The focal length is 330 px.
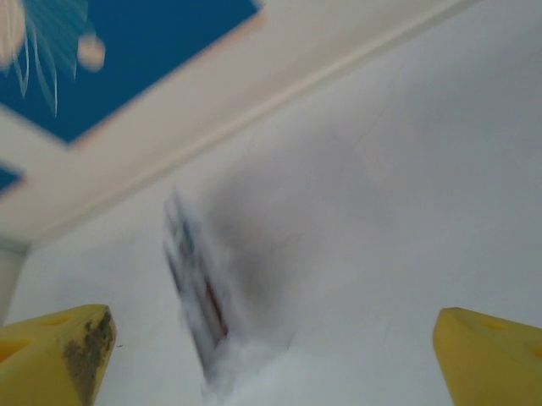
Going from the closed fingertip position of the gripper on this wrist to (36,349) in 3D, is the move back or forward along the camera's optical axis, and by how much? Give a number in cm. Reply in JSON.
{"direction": "back", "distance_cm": 2.7}

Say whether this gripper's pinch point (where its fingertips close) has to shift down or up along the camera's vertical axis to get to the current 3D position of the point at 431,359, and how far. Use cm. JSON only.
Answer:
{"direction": "down", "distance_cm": 9.7}

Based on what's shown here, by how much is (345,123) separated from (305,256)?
0.616 feet

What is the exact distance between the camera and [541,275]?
10.29 inches

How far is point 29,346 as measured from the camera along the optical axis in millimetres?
69

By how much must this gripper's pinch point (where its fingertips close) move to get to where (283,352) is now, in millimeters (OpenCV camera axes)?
(13, 122, 251)

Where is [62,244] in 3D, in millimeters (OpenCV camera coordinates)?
(-448, 89, 714)

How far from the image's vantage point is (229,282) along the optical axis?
424 millimetres

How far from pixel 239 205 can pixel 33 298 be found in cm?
52.0

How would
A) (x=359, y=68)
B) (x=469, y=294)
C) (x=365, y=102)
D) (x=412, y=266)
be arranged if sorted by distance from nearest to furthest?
(x=469, y=294) < (x=412, y=266) < (x=365, y=102) < (x=359, y=68)

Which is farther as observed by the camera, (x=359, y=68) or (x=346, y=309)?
(x=359, y=68)

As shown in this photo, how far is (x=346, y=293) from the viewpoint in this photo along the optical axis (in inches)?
13.29

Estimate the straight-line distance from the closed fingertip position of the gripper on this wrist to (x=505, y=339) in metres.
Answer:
0.055

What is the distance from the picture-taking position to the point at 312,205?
0.410 metres

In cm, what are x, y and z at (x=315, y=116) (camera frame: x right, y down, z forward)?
(6.6, -12.5, 47.8)

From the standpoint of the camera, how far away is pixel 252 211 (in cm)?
45.8

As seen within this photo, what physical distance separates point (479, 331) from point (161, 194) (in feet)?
1.889

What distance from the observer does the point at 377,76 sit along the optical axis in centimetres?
44.9

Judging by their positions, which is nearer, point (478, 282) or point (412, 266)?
point (478, 282)

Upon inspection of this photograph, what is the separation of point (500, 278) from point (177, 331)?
1.201ft

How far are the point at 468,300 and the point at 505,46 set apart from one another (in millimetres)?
289

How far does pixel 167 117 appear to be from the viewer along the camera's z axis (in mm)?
562

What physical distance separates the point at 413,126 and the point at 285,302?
0.249 metres

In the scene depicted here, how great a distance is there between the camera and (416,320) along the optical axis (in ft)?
0.961

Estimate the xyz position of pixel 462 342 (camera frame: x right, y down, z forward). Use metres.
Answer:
(0.048, 0.035, 0.082)

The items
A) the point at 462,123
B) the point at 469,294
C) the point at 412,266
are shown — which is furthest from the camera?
the point at 462,123

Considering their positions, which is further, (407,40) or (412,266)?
(407,40)
